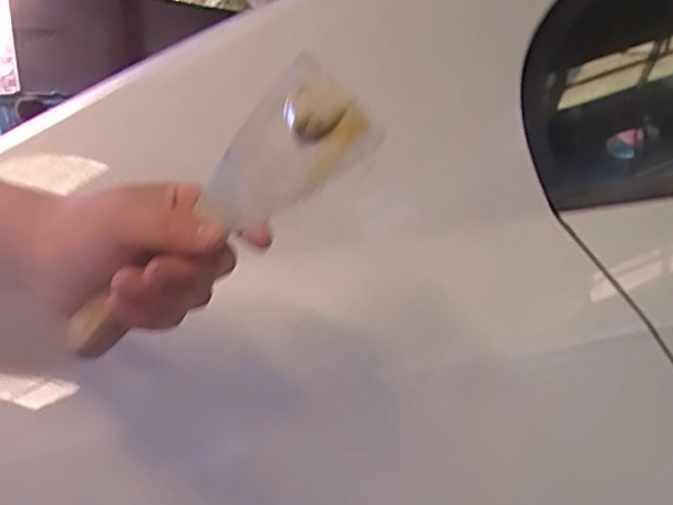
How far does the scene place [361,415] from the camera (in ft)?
1.459

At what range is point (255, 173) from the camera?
1.067 feet

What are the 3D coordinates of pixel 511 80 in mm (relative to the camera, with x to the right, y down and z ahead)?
(184, -181, 660)

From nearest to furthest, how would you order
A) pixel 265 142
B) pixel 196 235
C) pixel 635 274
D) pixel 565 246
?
pixel 196 235 → pixel 265 142 → pixel 565 246 → pixel 635 274

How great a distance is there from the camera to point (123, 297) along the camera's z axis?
0.311 m

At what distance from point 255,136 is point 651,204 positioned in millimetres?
470

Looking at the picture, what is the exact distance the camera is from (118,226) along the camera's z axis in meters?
0.320

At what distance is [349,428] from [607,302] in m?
0.240

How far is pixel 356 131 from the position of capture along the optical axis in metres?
0.285

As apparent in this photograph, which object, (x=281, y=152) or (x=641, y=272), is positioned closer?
(x=281, y=152)

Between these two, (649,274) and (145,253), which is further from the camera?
(649,274)

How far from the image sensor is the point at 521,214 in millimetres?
560

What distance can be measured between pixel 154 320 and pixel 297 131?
0.405ft

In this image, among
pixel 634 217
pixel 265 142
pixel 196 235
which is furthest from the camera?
pixel 634 217

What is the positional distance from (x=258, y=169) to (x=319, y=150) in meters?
0.040

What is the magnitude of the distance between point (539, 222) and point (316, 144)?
308 millimetres

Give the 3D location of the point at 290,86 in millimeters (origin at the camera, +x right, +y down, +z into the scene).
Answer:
(-24, -85, 324)

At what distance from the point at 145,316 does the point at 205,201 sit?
0.221ft

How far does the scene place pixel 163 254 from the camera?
304 millimetres

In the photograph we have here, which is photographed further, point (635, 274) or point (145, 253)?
point (635, 274)

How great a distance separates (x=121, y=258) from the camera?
32.5cm

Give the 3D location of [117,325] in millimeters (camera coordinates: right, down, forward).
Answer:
(-117, 39, 337)

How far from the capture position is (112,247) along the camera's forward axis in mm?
324
